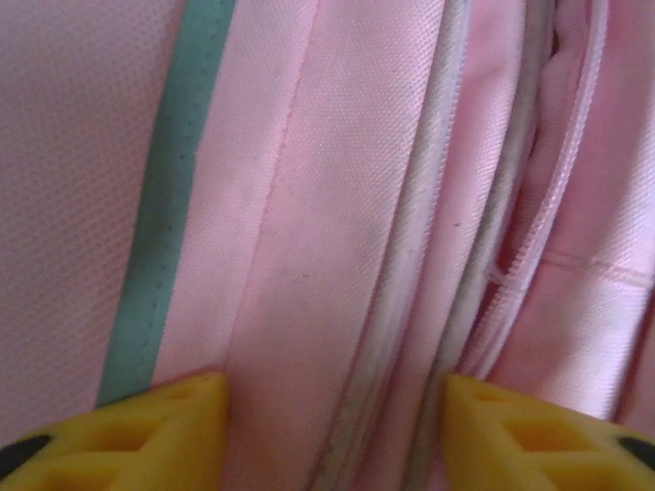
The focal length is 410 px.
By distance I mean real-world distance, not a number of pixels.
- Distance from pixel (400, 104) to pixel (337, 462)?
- Around 7.6 cm, point to point.
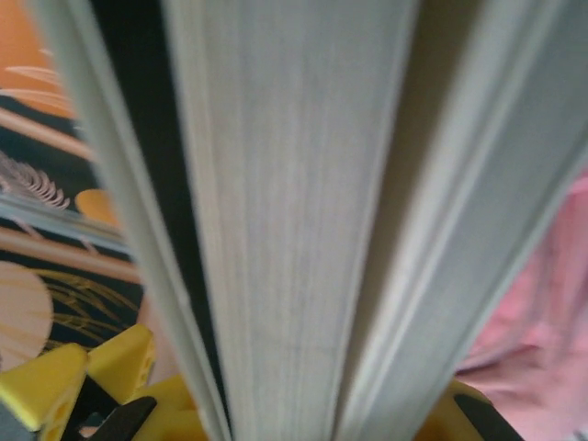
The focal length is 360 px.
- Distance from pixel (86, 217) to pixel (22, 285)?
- Around 18.8 cm, point to point.
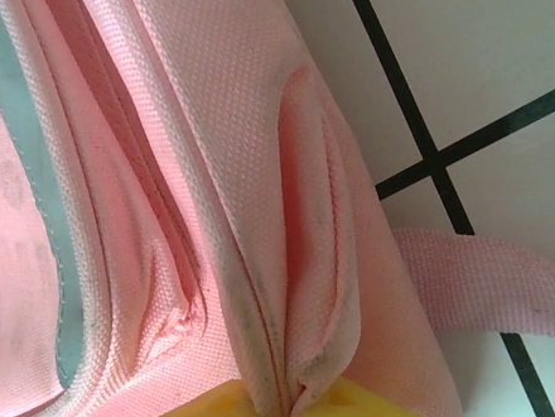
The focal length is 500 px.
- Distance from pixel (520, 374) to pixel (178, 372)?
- Around 7.2 cm, point to point.
